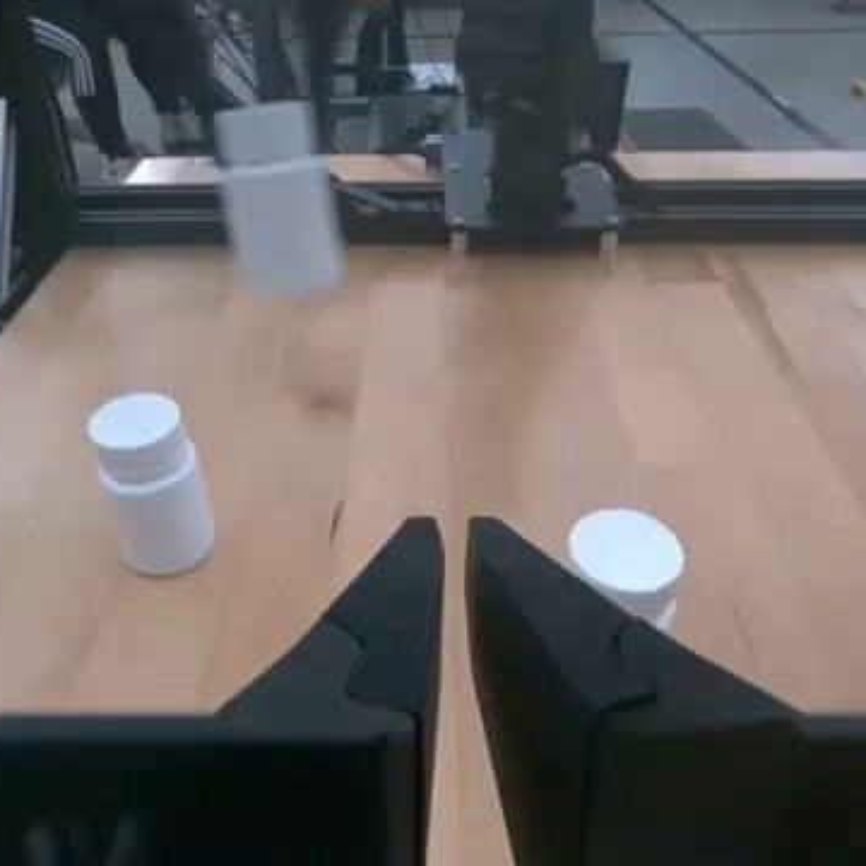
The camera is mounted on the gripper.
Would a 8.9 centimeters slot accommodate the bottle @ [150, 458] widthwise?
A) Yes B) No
A

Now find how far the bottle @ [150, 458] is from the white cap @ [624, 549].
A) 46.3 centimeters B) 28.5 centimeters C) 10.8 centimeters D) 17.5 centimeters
D

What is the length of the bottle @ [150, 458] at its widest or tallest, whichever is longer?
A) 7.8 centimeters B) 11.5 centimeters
A

